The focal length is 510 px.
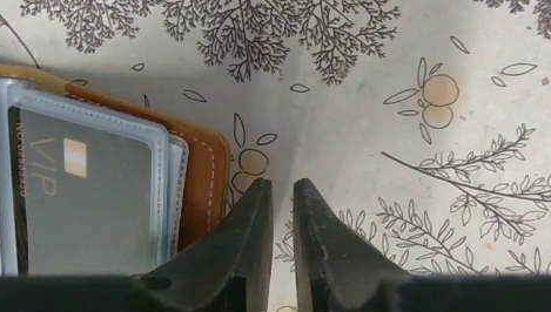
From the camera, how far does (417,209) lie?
0.161 metres

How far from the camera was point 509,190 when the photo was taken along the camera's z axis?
6.06 inches

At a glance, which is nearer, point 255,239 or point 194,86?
point 255,239

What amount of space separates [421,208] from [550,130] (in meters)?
0.044

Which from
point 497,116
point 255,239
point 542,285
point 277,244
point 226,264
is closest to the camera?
point 542,285

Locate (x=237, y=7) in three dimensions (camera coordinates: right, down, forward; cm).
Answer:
(-1.1, -4.3, 14.6)

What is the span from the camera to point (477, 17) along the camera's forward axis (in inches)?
5.41

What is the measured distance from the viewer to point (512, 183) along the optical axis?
0.153 metres

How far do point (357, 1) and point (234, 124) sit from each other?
53 mm

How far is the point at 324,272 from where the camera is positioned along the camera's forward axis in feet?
0.264

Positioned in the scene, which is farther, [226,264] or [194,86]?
[194,86]

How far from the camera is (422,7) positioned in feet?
0.455

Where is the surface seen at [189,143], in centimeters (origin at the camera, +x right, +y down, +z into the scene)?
(-2.7, -0.4, 16.0)

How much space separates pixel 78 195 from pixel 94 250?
0.021m

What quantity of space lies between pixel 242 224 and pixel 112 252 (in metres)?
0.085

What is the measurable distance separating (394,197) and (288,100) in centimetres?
4.5

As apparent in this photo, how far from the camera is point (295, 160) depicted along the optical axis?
0.161 meters

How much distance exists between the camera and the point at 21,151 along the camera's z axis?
0.161 metres

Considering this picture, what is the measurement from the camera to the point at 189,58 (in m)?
0.154

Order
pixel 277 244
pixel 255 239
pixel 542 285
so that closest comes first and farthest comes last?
pixel 542 285
pixel 255 239
pixel 277 244

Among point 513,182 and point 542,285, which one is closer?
point 542,285

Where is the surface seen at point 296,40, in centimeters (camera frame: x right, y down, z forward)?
(0.6, -3.4, 14.7)

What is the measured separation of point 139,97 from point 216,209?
4.3cm
